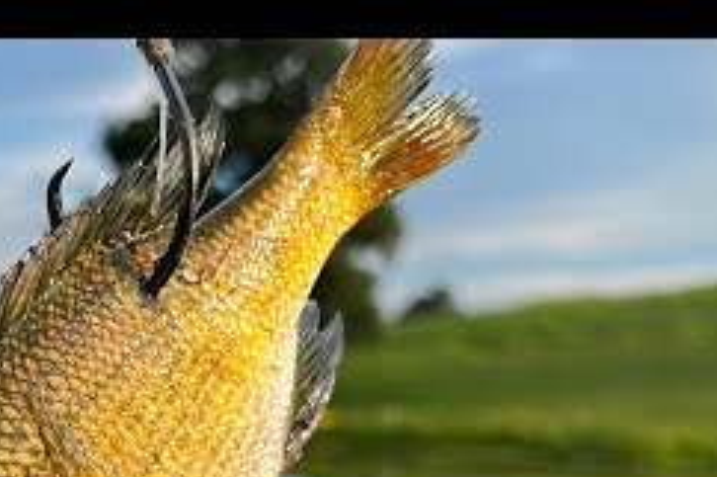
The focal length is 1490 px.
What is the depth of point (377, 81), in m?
0.286
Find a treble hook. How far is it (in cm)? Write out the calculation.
Position in the image: (191, 161)
Opposite edges: (158, 294), (167, 39)
Apparent span = √((167 - 158)² + (294 - 39)²) = 255 px
Actual span ≈ 4.1 cm
Distance from the camera = focal length · actual span / apparent span = 1490 · 4.1 / 255 = 24.0 cm
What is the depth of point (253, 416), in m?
0.278
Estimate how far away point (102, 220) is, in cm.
26.3
